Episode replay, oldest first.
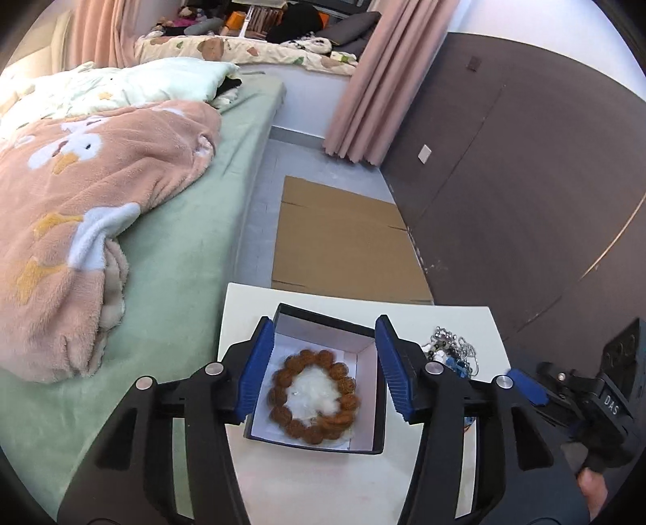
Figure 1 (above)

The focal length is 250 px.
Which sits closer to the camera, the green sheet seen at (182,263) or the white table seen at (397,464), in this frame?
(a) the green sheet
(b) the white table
b

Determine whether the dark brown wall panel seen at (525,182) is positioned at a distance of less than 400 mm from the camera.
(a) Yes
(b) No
b

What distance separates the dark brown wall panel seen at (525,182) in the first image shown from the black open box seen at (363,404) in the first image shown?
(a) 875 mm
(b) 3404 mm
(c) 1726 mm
a

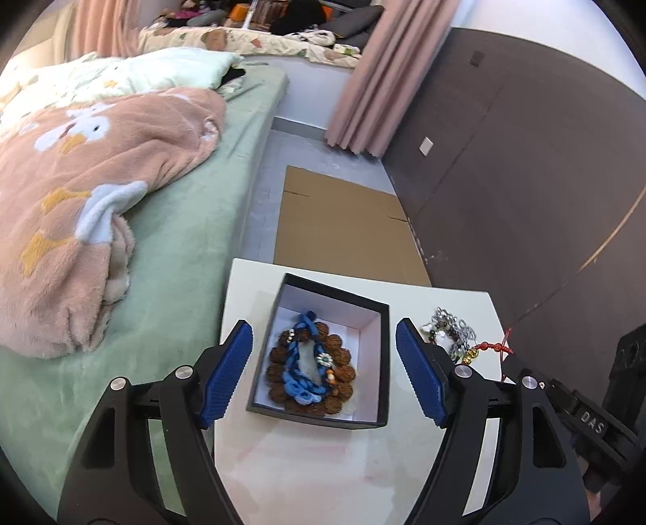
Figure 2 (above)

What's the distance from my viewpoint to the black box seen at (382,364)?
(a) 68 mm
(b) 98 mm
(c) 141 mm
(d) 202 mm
d

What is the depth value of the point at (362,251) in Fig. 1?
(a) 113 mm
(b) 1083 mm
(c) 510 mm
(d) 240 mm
b

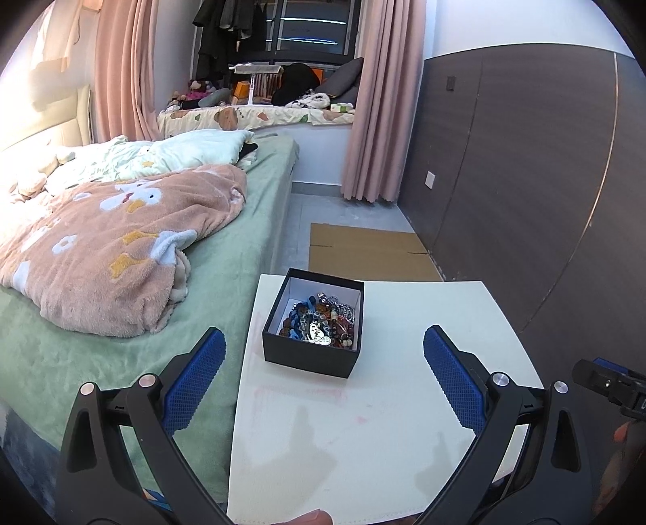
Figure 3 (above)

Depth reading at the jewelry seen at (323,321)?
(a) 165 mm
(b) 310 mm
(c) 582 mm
b

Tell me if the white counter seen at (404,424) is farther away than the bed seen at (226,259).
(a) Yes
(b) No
b

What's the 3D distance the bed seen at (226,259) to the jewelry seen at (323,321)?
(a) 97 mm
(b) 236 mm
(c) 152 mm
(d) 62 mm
b

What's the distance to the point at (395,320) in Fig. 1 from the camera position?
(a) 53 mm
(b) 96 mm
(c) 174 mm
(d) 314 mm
d

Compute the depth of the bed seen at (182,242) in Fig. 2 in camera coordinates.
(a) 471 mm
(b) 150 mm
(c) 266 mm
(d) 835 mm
c

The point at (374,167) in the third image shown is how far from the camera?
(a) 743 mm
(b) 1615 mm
b

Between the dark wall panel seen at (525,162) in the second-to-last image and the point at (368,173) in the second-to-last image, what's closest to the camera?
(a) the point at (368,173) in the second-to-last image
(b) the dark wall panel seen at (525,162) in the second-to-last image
b

